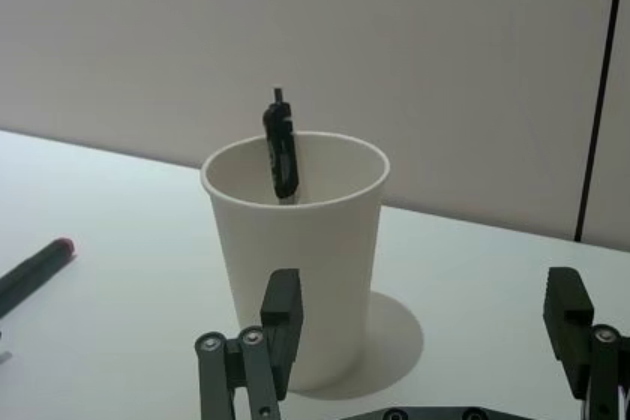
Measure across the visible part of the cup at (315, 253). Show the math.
Actual size ~ 7.0 cm
Edges: (229, 277), (375, 238)
Size in pixels = sqrt((375 - 229)**2 + (277 - 238)**2) = 151 px
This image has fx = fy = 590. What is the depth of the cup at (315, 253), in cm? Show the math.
Distance from the camera = focal length * actual size / size in pixels = 590 * 7.0 / 151 = 27.4 cm
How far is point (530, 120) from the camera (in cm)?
42.3
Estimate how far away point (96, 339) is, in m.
0.330
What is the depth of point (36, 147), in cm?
57.7
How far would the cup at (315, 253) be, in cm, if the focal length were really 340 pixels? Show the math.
Distance from the camera = focal length * actual size / size in pixels = 340 * 7.0 / 151 = 15.8 cm
